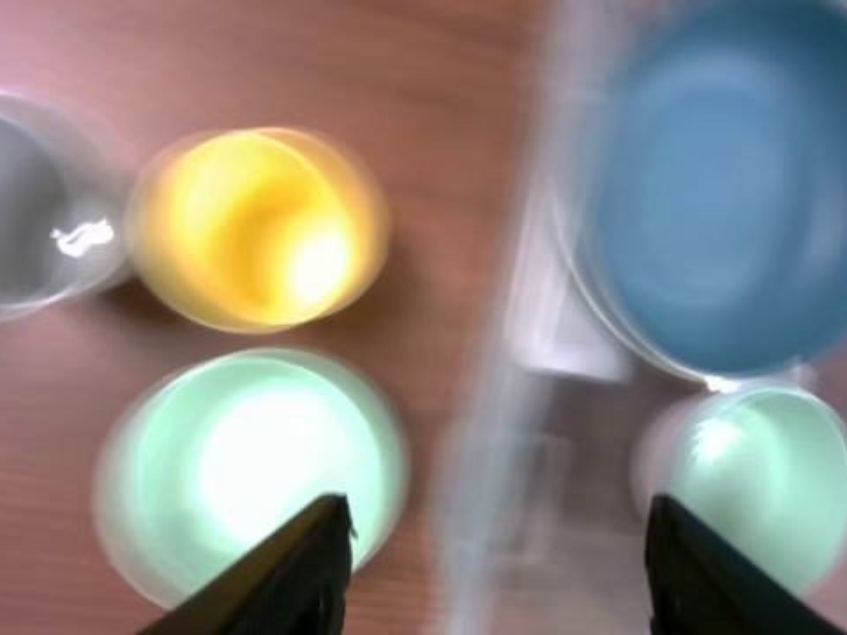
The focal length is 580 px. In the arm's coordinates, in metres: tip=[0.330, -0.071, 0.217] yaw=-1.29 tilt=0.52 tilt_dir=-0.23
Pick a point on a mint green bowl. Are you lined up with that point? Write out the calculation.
Mint green bowl: at (260, 433)
Where the gripper would land: (388, 375)
Gap right in the image ≈ -0.067 m
Gap up in the image ≈ -0.030 m
Image right, in the arm's axes = (cos(yaw), sin(yaw)) = (cos(-1.29), sin(-1.29)) = (0.277, -0.961)
Image up, in the arm's axes = (-sin(yaw), cos(yaw)) = (0.961, 0.277)
Move = gap right × image right + gap up × image up = -0.067 × (0.277, -0.961) + (-0.030) × (0.961, 0.277) = (-0.047, 0.056) m
Goal = tip + move = (0.330, -0.071) + (-0.047, 0.056) = (0.283, -0.015) m
Length of the move = √((-0.047)² + 0.056²) = 0.073 m
Lined up (within 0.02 m)? 0.073 ≥ 0.02, so no
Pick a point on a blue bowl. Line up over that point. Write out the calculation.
Blue bowl: at (745, 226)
Where the gripper would land: (388, 375)
Gap right in the image ≈ 0.227 m
Gap up in the image ≈ 0.094 m
Image right, in the arm's axes = (cos(yaw), sin(yaw)) = (cos(-1.29), sin(-1.29)) = (0.277, -0.961)
Image up, in the arm's axes = (-sin(yaw), cos(yaw)) = (0.961, 0.277)
Move = gap right × image right + gap up × image up = 0.227 × (0.277, -0.961) + 0.094 × (0.961, 0.277) = (0.153, -0.192) m
Goal = tip + move = (0.330, -0.071) + (0.153, -0.192) = (0.483, -0.263) m
Length of the move = √(0.153² + (-0.192)²) = 0.246 m
Lined up before the move (within 0.02 m)? 0.246 ≥ 0.02, so no
